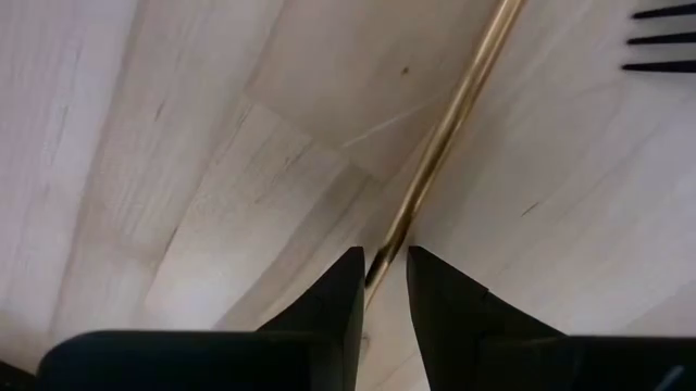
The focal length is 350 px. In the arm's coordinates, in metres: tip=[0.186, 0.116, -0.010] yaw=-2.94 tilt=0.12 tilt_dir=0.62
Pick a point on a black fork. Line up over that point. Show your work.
Black fork: at (675, 66)
Going straight down, the gripper lands at: (384, 250)
Offset right in the image ≈ 0.069 m
Offset up in the image ≈ 0.057 m
Image right, in the arm's axes = (cos(yaw), sin(yaw)) = (cos(-2.94), sin(-2.94)) = (-0.980, -0.200)
Image up, in the arm's axes = (-sin(yaw), cos(yaw)) = (0.200, -0.980)
Move = offset right × image right + offset up × image up = 0.069 × (-0.980, -0.200) + 0.057 × (0.200, -0.980) = (-0.056, -0.070) m
Target = tip + move = (0.186, 0.116) + (-0.056, -0.070) = (0.130, 0.046) m
Length of the move = √((-0.056)² + (-0.070)²) = 0.090 m
Lined up before moving (within 0.02 m)? 0.090 ≥ 0.02, so no
